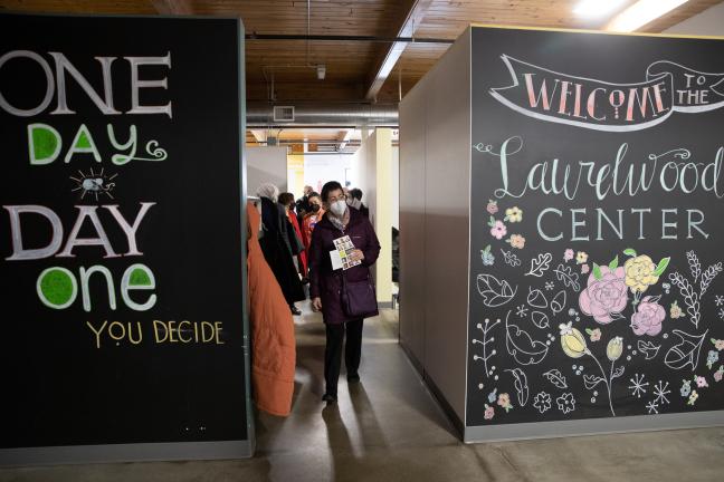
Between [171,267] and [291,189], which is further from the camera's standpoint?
[291,189]

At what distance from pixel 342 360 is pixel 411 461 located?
1.71 m

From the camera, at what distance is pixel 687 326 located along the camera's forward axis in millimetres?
2992

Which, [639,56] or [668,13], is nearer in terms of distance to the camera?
[639,56]

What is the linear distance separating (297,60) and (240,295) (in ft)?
17.2

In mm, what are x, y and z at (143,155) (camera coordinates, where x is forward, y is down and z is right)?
(2562, -444, -1134)

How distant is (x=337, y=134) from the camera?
42.5ft

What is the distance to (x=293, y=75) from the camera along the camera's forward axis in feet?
25.9

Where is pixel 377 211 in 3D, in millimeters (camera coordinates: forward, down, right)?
(6238, -374, 191)

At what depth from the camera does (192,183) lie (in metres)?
2.60

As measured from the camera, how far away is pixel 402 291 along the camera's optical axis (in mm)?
4711

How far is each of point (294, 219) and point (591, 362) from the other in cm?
483

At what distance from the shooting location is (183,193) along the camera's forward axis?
260cm

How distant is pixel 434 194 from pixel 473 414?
1.48 m

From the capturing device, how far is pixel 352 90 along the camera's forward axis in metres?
8.49

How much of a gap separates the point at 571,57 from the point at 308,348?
331 cm

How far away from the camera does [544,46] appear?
2727mm

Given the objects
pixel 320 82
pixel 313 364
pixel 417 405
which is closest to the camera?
pixel 417 405

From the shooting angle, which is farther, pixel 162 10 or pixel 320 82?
pixel 320 82

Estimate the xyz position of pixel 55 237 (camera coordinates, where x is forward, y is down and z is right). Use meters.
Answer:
(2.56, -0.02, -1.59)

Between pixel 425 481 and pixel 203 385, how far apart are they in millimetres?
1275

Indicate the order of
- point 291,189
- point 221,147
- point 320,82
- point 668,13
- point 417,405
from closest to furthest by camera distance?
point 221,147 < point 417,405 < point 668,13 < point 320,82 < point 291,189

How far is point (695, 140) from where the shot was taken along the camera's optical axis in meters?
2.91
